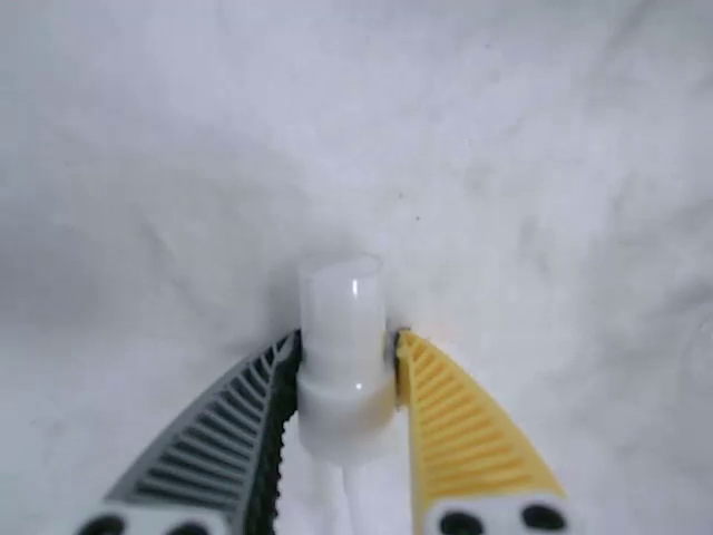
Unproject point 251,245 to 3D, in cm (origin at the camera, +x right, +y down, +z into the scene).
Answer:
(-2.6, -0.6, 12.3)

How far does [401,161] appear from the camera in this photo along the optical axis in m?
0.117

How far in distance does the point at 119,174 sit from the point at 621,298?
126 millimetres

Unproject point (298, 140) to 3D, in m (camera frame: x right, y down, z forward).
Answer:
(-0.014, -0.030, 0.116)

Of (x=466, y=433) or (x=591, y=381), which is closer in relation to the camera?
(x=466, y=433)

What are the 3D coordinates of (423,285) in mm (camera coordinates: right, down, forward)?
(16, 4, 127)

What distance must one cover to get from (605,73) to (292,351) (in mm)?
93

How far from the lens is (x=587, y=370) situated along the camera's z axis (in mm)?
136

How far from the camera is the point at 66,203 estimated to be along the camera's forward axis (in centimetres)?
12.0

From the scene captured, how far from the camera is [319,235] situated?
122 mm

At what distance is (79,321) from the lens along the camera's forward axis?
0.130 metres

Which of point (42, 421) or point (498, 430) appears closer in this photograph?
point (498, 430)

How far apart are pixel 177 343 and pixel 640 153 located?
0.122m

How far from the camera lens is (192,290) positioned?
0.416 feet

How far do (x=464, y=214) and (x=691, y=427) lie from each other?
0.093 meters

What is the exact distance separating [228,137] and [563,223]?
81 mm

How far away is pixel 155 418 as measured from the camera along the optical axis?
5.53 inches

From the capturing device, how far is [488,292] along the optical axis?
0.417ft

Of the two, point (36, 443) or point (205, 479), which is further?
point (36, 443)

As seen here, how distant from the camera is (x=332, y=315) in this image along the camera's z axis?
4.51 inches

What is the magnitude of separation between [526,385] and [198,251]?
93 mm
